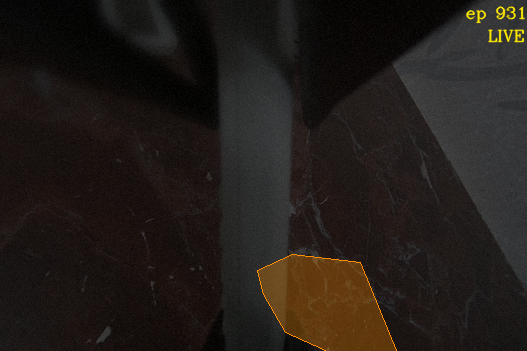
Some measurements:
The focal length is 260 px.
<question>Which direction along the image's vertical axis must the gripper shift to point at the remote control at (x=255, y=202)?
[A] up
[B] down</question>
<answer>[A]</answer>
